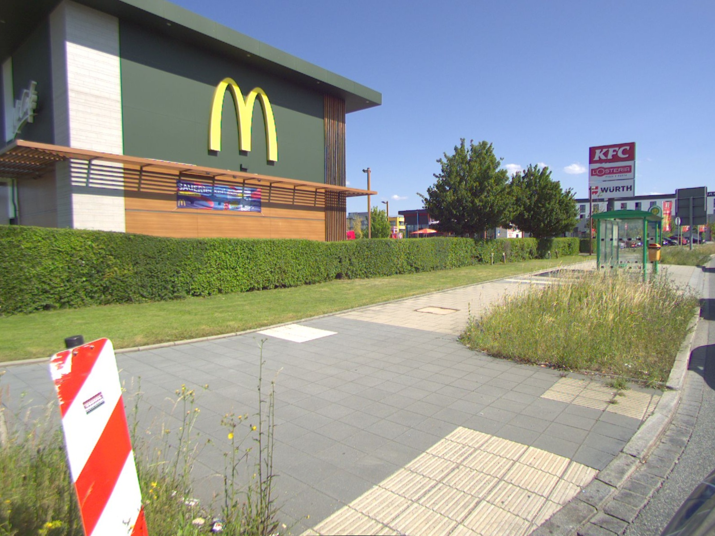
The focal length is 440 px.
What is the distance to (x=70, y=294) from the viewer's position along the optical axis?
9.30m

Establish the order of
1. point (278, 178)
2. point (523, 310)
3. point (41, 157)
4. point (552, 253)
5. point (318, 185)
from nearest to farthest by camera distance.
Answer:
point (523, 310)
point (41, 157)
point (278, 178)
point (318, 185)
point (552, 253)

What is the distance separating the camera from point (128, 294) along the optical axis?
33.0 ft

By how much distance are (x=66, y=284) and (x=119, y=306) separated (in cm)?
113

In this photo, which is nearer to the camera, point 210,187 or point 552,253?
point 210,187

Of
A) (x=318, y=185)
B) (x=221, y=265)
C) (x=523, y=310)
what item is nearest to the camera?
(x=523, y=310)

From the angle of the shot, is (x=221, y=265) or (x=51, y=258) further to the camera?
(x=221, y=265)

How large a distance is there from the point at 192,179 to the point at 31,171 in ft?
19.1

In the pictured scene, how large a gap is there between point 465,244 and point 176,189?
13372 mm

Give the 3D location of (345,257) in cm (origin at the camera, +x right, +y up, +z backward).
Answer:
(-41, 36, -1525)

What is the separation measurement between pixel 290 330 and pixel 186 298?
4.48m

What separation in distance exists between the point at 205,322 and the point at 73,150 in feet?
29.8

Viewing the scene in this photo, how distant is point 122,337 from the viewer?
657 cm

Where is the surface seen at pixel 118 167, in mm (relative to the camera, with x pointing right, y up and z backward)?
(-8186, 3299, -15186)

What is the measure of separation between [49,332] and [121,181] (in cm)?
976

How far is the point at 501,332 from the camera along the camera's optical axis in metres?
6.67

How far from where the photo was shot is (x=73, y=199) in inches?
559

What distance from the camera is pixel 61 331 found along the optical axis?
7.01 meters

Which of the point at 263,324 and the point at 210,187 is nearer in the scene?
the point at 263,324

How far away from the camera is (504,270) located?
62.3 feet

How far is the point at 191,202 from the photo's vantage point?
17.3m

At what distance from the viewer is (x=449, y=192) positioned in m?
23.0

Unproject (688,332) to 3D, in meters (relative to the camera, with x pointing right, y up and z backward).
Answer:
(5.32, -0.99, -7.10)
